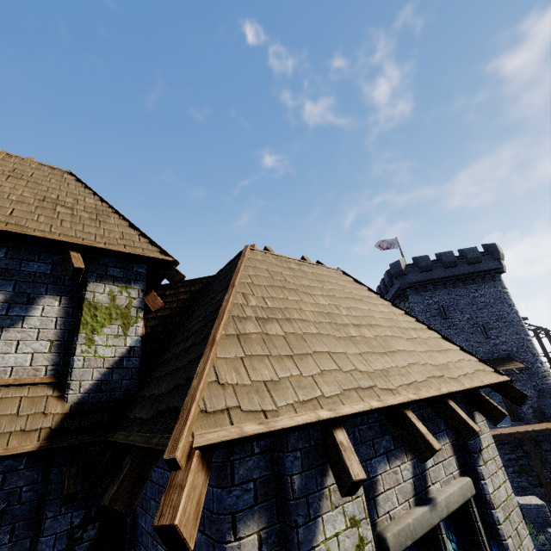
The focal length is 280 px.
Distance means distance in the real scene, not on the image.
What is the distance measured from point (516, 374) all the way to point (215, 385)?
108ft

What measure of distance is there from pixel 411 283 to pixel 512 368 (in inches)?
451

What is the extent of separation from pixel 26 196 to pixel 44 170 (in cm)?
186

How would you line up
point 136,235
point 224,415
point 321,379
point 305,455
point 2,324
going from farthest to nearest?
point 136,235, point 2,324, point 321,379, point 305,455, point 224,415

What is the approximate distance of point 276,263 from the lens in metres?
5.83

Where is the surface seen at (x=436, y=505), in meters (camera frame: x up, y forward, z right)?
(-3.03, 3.62, 2.12)

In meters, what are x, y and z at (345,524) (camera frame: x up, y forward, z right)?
(-2.42, 2.67, 0.68)

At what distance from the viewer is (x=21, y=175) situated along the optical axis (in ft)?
19.5

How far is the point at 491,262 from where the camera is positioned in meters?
29.7

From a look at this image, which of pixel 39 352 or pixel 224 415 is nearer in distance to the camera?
pixel 224 415

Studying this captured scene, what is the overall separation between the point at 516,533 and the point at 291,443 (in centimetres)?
468

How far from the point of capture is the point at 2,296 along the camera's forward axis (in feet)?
14.0

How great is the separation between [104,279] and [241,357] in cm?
360

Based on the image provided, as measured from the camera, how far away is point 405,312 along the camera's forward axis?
6777mm

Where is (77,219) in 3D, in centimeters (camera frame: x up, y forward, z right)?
(108, 534, -383)

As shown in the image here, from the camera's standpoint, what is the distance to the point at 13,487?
3602 millimetres

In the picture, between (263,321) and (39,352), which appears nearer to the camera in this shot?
(263,321)

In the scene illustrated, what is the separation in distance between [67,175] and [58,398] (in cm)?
557

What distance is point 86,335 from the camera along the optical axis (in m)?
4.55

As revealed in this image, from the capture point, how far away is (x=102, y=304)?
4867mm

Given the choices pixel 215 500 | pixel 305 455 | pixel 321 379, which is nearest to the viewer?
pixel 215 500

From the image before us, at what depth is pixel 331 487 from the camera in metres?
2.74

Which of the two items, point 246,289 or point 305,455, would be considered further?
point 246,289
